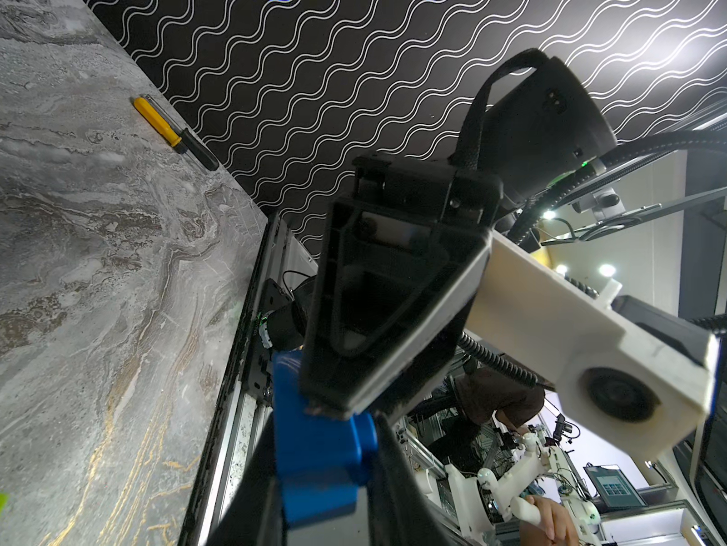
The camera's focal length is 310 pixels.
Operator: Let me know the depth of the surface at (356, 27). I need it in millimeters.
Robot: 487 millimeters
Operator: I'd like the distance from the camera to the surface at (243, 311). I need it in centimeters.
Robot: 45 centimeters
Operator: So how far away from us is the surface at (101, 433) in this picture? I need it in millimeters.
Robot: 233 millimeters
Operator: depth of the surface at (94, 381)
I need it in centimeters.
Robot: 24 centimeters
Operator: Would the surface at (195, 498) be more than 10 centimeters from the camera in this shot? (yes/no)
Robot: yes
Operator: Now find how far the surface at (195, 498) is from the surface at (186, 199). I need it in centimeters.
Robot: 36 centimeters
